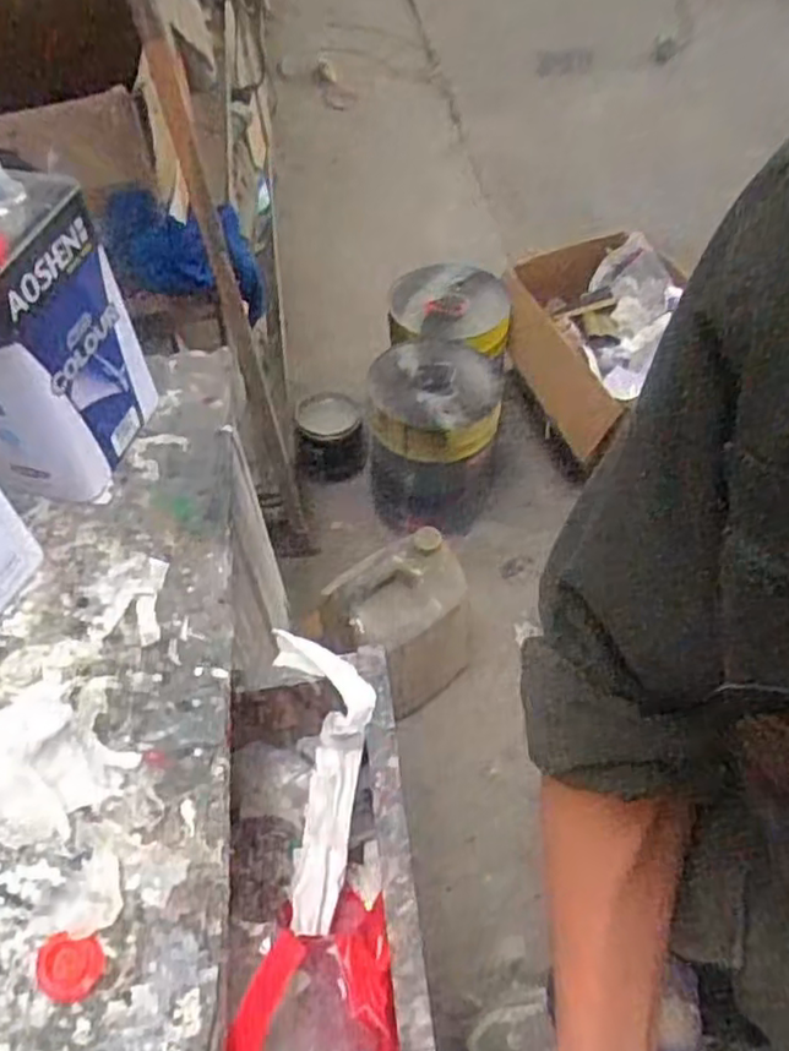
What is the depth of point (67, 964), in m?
0.56
